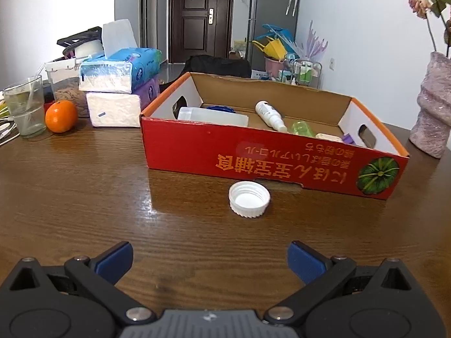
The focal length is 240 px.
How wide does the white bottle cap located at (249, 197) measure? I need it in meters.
about 0.041 meters
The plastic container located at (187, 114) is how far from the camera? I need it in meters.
about 0.278 meters
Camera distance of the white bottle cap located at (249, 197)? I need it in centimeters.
about 24.3 centimeters
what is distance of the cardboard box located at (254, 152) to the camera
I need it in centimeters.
about 25.5 centimeters
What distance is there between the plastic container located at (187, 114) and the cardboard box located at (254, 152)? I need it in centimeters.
about 9.1 centimeters
